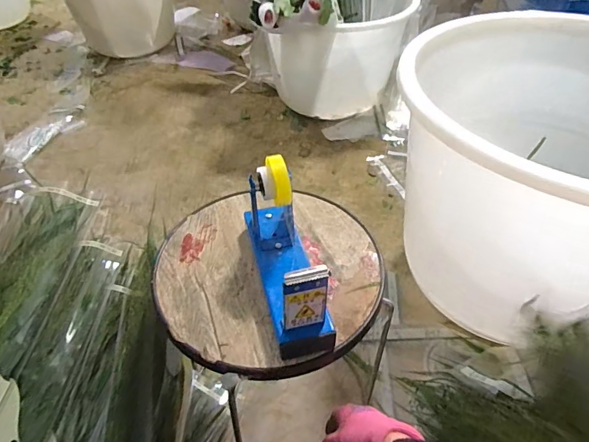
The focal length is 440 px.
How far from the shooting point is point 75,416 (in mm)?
555

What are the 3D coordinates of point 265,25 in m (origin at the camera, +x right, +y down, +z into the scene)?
(-0.085, -0.562, 1.254)

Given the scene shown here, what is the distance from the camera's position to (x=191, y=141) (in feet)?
5.13

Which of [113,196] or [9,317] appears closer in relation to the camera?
[9,317]

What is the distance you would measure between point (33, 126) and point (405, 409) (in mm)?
1695

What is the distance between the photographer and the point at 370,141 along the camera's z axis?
1.55m

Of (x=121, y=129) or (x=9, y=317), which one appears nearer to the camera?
(x=9, y=317)

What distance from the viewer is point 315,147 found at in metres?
1.54

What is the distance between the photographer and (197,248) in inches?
22.77

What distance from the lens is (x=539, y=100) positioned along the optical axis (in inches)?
41.69

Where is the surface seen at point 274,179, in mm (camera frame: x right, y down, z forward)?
(-22, -45, 475)

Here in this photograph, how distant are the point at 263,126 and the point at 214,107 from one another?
252 mm

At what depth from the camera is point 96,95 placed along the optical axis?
184.3cm

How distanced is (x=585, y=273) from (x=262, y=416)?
63.1cm

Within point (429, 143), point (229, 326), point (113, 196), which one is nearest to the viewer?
point (229, 326)

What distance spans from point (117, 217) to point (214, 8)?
1.76m

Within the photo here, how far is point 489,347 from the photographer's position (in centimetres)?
95.4

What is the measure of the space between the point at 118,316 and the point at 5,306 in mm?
145

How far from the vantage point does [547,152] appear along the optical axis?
3.581 feet

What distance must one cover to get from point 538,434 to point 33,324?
0.82 m

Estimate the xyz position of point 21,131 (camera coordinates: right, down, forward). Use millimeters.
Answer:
(-1077, -353, 1704)

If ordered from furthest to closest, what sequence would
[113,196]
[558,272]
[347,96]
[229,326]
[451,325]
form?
[347,96] > [113,196] > [451,325] > [558,272] > [229,326]

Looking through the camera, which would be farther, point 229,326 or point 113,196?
point 113,196
